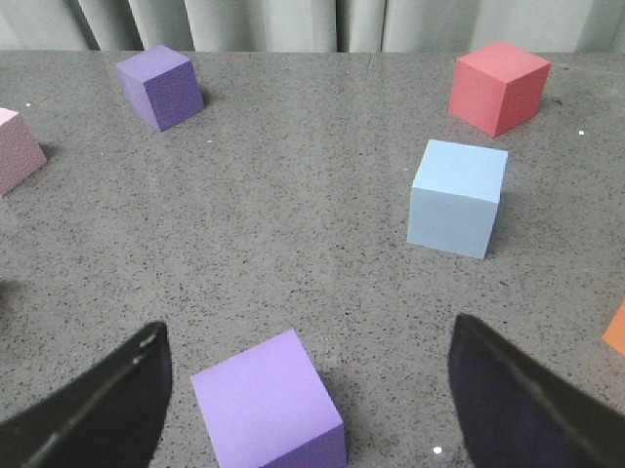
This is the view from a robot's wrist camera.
**Question:** Could you tell me how far apart the spot at pixel (373, 75) and the spot at pixel (221, 133) really are? Reply in plain English.
**Answer:** The actual distance between the spot at pixel (373, 75) and the spot at pixel (221, 133) is close to 198mm.

**Question:** Range to the spot at pixel (278, 37)? Reply in plain English.
**Answer:** The camera is separated from the spot at pixel (278, 37) by 645mm.

**Question:** From this vantage point, how far off is the spot at pixel (198, 383)? Reply in plain English.
**Answer:** From where the picture was taken, the spot at pixel (198, 383) is about 252mm away.

**Question:** Estimate depth: the spot at pixel (221, 133). Reply in plain English.
**Answer:** The distance between the lens and the spot at pixel (221, 133) is 516mm.

**Question:** camera to the spot at pixel (487, 23) distance pls
Reply in plain English.
**Answer:** The distance from the camera to the spot at pixel (487, 23) is 604mm.

